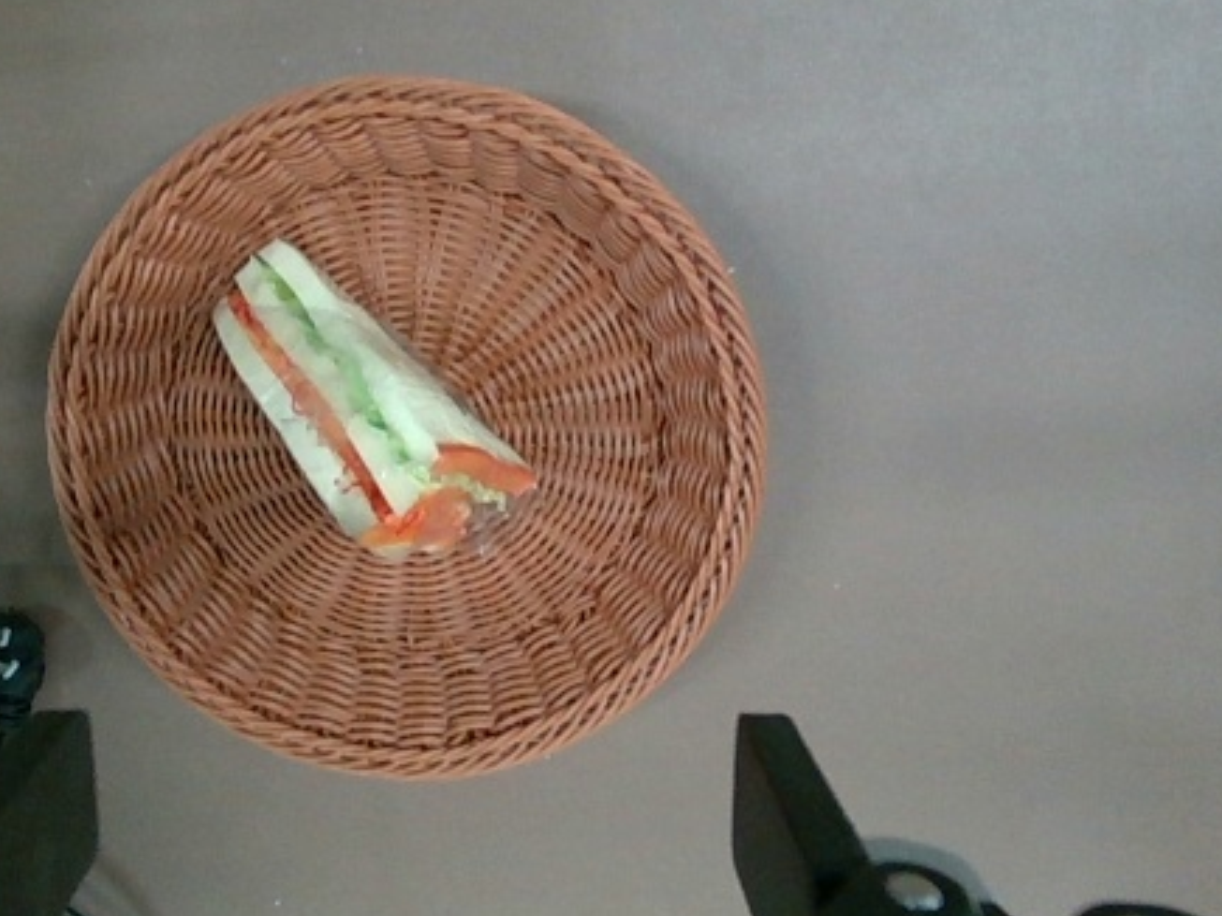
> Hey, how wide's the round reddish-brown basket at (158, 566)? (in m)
Approximately 0.290 meters.
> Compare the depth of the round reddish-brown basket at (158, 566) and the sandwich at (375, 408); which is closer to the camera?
The sandwich.
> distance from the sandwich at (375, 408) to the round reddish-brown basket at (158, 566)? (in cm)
About 15.4 centimeters.
